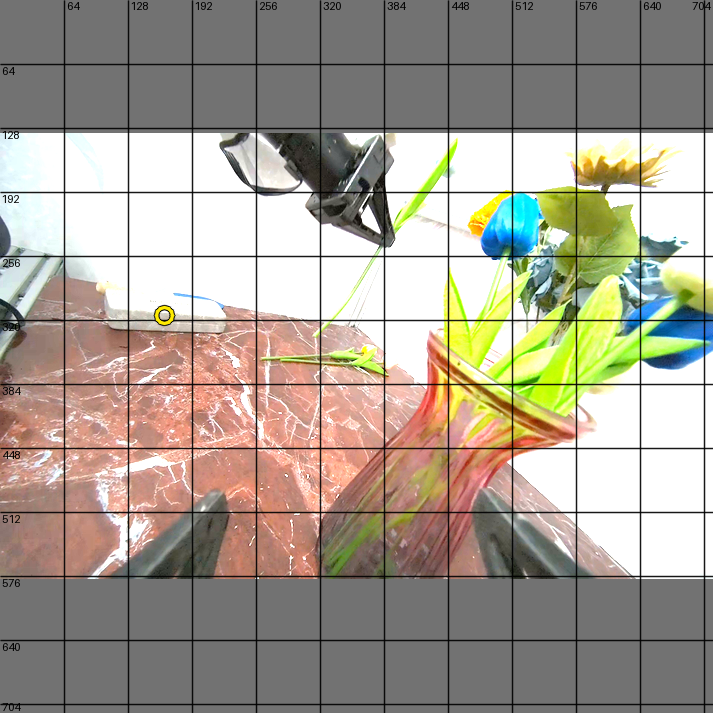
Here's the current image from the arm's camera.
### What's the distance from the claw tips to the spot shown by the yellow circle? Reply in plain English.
Straight-line range from the fingertips to the spot shown by the yellow circle: 44 cm.

